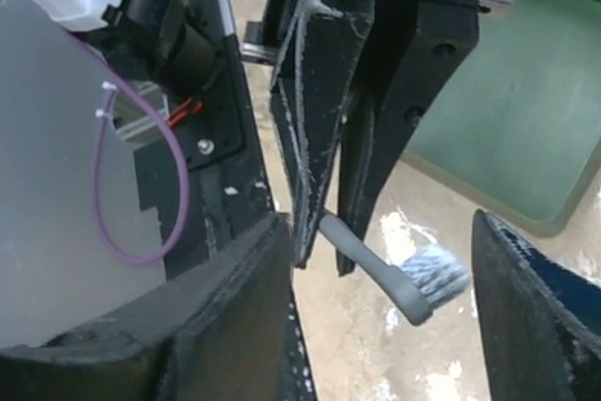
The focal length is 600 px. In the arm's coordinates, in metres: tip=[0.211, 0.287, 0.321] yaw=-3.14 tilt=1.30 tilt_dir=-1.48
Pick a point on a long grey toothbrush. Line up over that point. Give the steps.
Long grey toothbrush: pixel (432, 277)
Spot straight below the gripper: (520, 341)
Error right in the image ~ 0.015 m, ignoring height (the point only appears left of the landing spot because of the viewpoint)
Error up in the image ~ -0.016 m, ignoring height (the point only appears above the landing spot because of the viewpoint)
Image right, in the arm's axes = (cos(yaw), sin(yaw)) = (cos(-3.14), sin(-3.14)) = (-1.000, -0.002)
Image up, in the arm's axes = (-sin(yaw), cos(yaw)) = (0.002, -1.000)
Move = error right * image right + error up * image up = 0.015 * (-1.000, -0.002) + (-0.016) * (0.002, -1.000) = (-0.015, 0.016) m
Goal = tip + move = (0.211, 0.287) + (-0.015, 0.016) = (0.196, 0.303) m
Length of the move = sqrt((-0.015)**2 + 0.016**2) = 0.022 m
Lined up already (within 0.02 m)? 0.022 >= 0.02, so no
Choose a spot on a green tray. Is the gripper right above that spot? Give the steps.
Green tray: pixel (520, 130)
Spot straight below the gripper: (520, 341)
Error right in the image ~ 0.014 m
Error up in the image ~ 0.157 m
Image right, in the arm's axes = (cos(yaw), sin(yaw)) = (cos(-3.14), sin(-3.14)) = (-1.000, -0.002)
Image up, in the arm's axes = (-sin(yaw), cos(yaw)) = (0.002, -1.000)
Move = error right * image right + error up * image up = 0.014 * (-1.000, -0.002) + 0.157 * (0.002, -1.000) = (-0.014, -0.157) m
Goal = tip + move = (0.211, 0.287) + (-0.014, -0.157) = (0.197, 0.130) m
Length of the move = sqrt((-0.014)**2 + (-0.157)**2) = 0.158 m
Lined up (within 0.02 m)? 0.158 >= 0.02, so no
